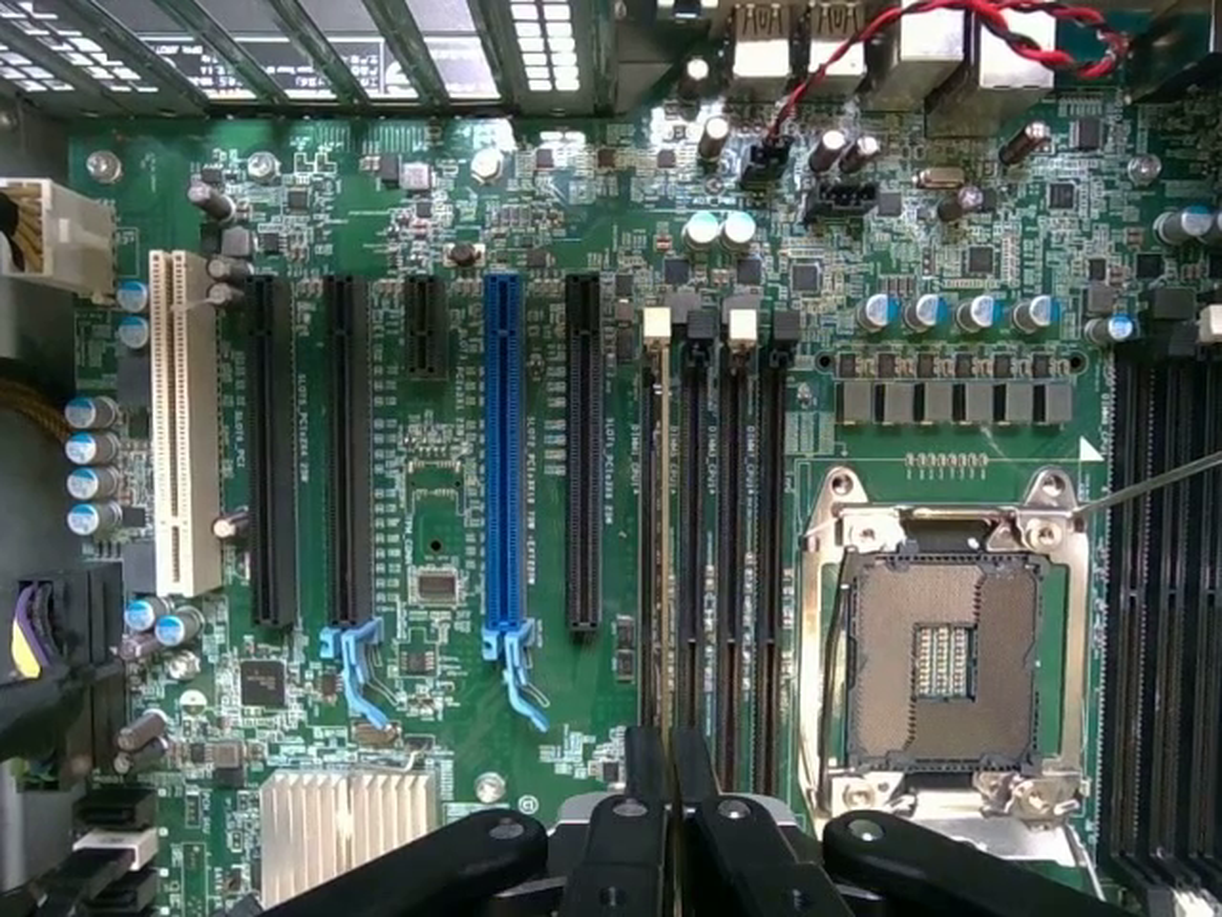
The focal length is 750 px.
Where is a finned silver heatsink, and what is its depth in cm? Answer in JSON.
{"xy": [346, 831], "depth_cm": 19.8}
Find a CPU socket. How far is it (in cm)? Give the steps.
Position in the image: (946, 660)
Endpoints: (942, 819), (945, 504)
Apparent size = √((945 - 942)² + (819 - 504)²) = 315 px
True size ≈ 8.4 cm
Distance = focal length × true size / apparent size = 750 × 8.4 / 315 = 20.0 cm
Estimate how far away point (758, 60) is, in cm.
18.0
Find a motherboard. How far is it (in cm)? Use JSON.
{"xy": [442, 554], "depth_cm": 20.1}
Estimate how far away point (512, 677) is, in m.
0.188
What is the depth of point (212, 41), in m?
0.161
